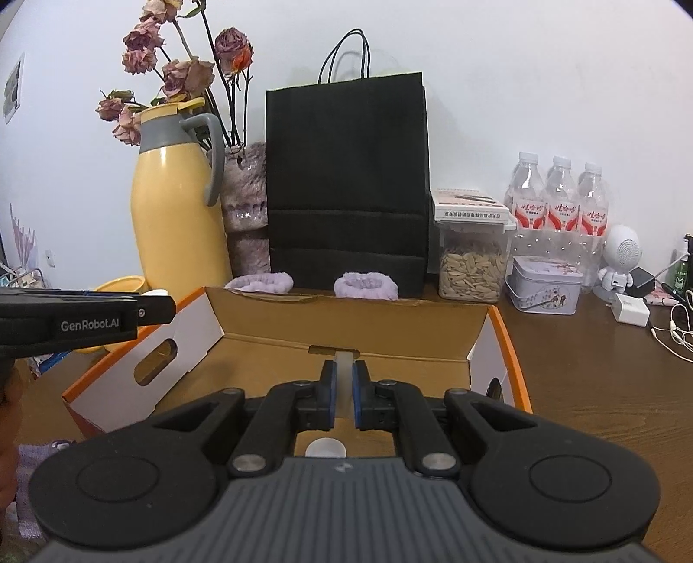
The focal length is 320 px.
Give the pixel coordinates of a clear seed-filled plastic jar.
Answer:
(472, 260)

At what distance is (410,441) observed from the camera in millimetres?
64

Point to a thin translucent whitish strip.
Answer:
[342, 381]

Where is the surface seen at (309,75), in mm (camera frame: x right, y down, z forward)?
(-65, -389, 493)

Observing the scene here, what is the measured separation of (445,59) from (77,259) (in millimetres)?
1351

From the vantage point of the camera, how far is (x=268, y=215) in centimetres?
51.4

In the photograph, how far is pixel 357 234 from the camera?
47.7 cm

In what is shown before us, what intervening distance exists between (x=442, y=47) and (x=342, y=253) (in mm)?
396

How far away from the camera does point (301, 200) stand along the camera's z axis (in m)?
0.487

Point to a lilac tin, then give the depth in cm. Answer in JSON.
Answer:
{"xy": [544, 288], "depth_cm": 39.6}

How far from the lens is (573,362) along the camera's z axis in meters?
0.302

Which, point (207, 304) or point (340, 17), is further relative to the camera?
point (340, 17)

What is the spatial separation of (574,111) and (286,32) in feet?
1.770

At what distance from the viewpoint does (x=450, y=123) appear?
0.466 m

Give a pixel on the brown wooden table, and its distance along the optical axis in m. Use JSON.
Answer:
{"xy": [607, 390], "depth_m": 0.249}

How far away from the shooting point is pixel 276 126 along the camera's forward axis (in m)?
0.452

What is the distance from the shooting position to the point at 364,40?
0.403 meters

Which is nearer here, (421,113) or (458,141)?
(421,113)

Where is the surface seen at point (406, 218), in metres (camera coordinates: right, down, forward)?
(0.085, -0.099, 0.442)

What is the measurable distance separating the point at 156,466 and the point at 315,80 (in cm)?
60.8

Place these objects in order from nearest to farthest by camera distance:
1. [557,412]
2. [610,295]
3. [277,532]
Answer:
[277,532] < [557,412] < [610,295]
